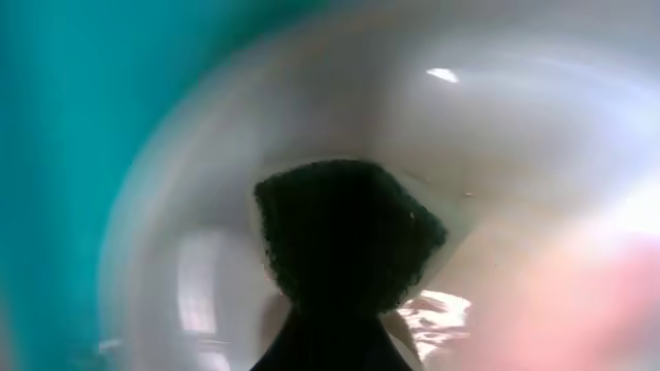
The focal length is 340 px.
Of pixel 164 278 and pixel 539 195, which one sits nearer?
pixel 539 195

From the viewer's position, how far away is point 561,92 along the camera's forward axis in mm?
82

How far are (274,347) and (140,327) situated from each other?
7.7 centimetres

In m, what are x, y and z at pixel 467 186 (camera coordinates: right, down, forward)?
(0.038, 0.000, 0.092)

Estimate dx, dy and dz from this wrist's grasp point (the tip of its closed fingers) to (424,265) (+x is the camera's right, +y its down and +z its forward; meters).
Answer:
(0.028, -0.010, 0.004)

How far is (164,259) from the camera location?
0.361 feet

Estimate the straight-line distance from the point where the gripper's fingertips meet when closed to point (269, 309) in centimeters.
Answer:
2.7

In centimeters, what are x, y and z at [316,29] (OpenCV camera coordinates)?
(-0.4, -4.0, 8.6)

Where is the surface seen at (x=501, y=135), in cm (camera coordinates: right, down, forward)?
(4.5, -1.3, 8.7)

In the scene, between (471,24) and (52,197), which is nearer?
(471,24)

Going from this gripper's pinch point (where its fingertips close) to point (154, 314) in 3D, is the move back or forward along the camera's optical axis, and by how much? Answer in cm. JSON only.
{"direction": "forward", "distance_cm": 2.0}

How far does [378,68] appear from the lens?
8.6 cm

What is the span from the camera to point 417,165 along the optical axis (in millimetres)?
92

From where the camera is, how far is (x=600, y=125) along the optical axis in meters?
0.083

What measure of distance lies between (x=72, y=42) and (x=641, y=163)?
15.7cm

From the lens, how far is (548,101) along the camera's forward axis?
0.273ft

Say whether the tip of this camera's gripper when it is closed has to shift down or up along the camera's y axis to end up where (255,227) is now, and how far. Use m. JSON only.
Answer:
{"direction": "up", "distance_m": 0.021}

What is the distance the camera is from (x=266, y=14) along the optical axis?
0.283 feet

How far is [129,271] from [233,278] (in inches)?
1.41

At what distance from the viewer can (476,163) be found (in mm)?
90

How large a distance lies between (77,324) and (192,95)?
92mm

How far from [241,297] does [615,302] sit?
4.46 inches

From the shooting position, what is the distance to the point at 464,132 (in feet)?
0.289

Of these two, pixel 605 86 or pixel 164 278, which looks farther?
pixel 164 278

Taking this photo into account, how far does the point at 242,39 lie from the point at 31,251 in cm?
9.9
